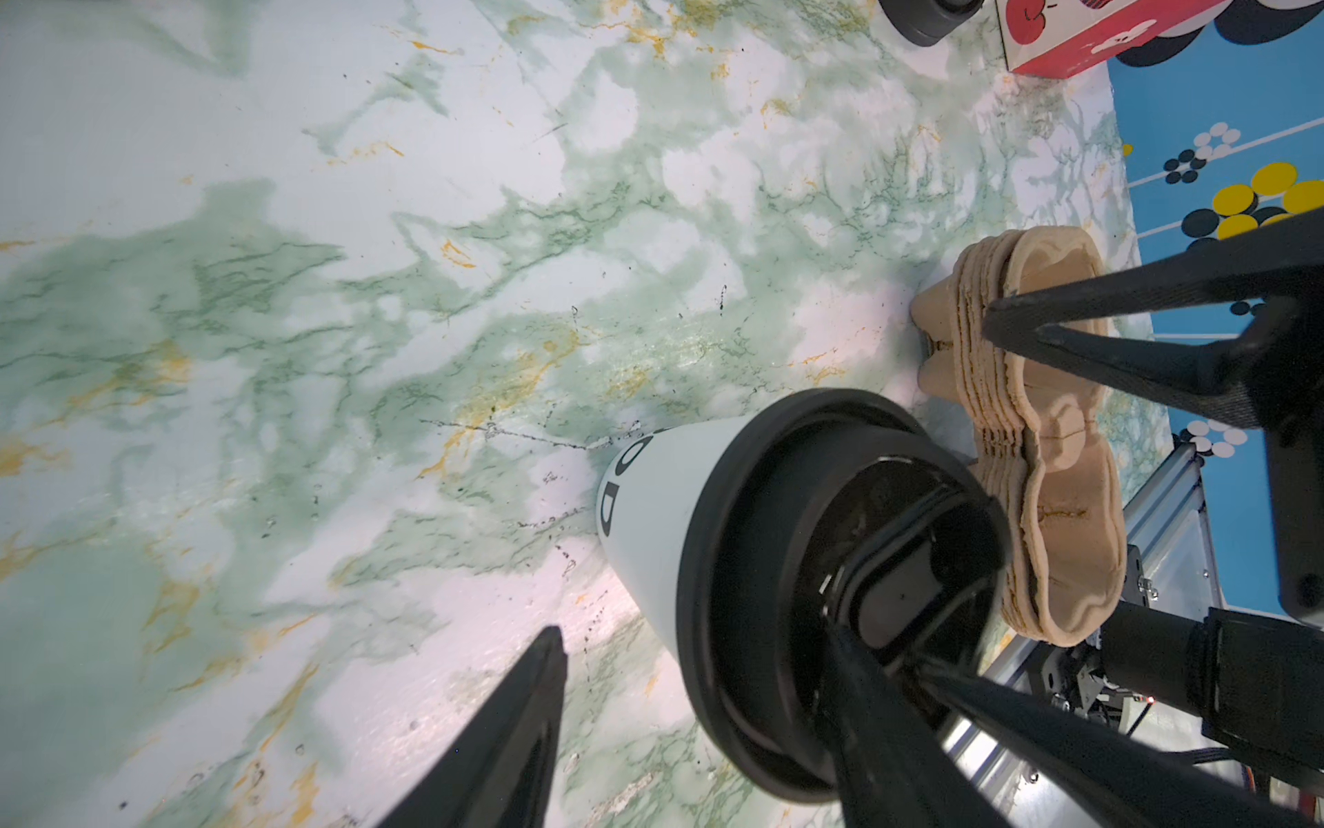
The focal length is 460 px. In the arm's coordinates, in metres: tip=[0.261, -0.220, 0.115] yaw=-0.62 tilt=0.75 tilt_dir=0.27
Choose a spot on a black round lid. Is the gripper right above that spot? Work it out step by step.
Black round lid: at (788, 573)
Where the gripper would land: (683, 651)
Gap right in the image ≈ 0.014 m
Gap up in the image ≈ 0.017 m
Image right, in the arm's axes = (cos(yaw), sin(yaw)) = (cos(-0.62), sin(-0.62)) = (0.814, -0.581)
Image up, in the arm's axes = (-sin(yaw), cos(yaw)) = (0.581, 0.814)
Move = gap right * image right + gap up * image up = 0.014 * (0.814, -0.581) + 0.017 * (0.581, 0.814) = (0.021, 0.006) m
Goal = tip + move = (0.261, -0.220) + (0.021, 0.006) = (0.282, -0.214) m
Distance to move = sqrt(0.021^2 + 0.006^2) = 0.022 m
Lined up (within 0.02 m)? 0.022 >= 0.02, so no
